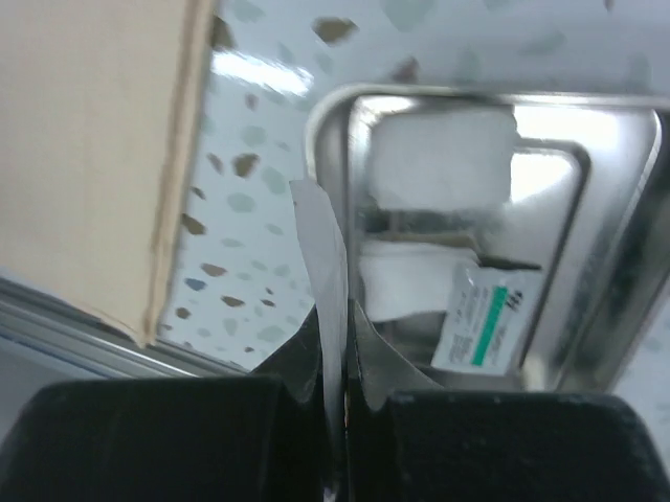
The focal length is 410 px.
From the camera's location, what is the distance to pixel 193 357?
38.2 cm

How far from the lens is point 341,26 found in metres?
0.188

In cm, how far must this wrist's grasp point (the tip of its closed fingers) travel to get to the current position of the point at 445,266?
10.6

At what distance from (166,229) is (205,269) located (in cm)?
4.1

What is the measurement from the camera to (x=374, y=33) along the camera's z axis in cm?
18.6

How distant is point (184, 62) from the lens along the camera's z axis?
0.212 meters

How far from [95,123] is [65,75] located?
0.029 metres

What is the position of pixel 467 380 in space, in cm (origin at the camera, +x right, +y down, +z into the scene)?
(8.9, 8.8, 29.5)

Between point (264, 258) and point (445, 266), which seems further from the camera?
point (264, 258)

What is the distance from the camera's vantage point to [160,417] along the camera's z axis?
0.032 metres

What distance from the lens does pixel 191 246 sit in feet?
0.972

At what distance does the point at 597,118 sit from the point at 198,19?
0.192 meters

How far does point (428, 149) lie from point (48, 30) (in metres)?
0.216

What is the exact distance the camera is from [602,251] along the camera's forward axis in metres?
0.214

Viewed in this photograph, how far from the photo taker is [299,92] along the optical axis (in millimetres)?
211

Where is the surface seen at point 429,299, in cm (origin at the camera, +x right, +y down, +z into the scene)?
(5.3, 2.6, 25.4)

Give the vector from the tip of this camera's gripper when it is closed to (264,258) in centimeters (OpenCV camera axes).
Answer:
(-5.3, -1.7, 13.6)

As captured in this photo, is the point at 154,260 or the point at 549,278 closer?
the point at 549,278

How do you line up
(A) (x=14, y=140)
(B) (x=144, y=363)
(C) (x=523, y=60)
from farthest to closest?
(B) (x=144, y=363), (A) (x=14, y=140), (C) (x=523, y=60)

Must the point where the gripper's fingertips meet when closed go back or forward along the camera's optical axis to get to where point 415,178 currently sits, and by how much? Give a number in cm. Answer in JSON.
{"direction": "forward", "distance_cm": 5.8}

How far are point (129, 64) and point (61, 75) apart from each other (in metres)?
0.051

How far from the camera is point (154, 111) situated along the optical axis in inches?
9.25

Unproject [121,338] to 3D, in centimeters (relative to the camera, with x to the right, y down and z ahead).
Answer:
(-21.6, 7.9, 39.9)

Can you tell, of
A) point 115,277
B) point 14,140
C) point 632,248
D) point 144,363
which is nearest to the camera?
point 632,248

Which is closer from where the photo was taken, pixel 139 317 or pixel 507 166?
pixel 507 166

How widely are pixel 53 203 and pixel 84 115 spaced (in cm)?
9.1

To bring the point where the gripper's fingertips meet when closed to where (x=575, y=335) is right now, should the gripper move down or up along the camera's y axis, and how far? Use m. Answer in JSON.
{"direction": "down", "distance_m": 0.030}
